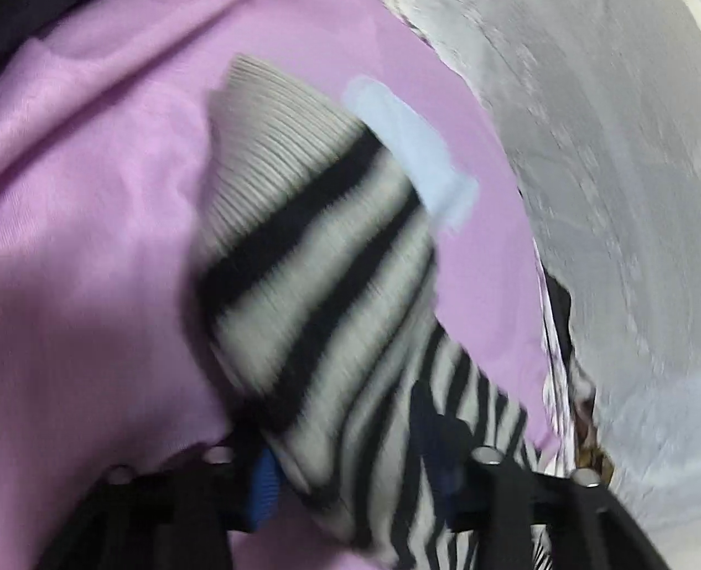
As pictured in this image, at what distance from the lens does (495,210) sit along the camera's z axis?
0.357 metres

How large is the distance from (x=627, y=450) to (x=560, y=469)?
0.309m

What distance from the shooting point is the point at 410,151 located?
0.207m

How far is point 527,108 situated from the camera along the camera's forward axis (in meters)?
0.506

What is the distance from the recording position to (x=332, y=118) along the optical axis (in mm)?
100

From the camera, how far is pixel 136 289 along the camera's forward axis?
7.0 cm

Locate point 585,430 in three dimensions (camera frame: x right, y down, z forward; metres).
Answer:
(0.550, 0.330, 0.602)

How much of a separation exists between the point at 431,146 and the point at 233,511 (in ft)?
0.826

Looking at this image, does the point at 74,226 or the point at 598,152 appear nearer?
the point at 74,226

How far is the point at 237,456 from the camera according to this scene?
7.3 cm

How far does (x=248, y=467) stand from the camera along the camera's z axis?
2.81 inches

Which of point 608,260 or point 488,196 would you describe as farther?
point 608,260

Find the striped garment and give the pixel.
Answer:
[313, 288]

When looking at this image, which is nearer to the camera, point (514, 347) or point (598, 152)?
point (514, 347)

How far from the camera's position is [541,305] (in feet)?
1.454

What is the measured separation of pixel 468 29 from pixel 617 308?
0.610 m

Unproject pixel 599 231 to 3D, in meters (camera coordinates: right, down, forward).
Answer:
(0.470, -0.110, 0.516)

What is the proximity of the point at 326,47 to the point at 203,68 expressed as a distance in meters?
0.106
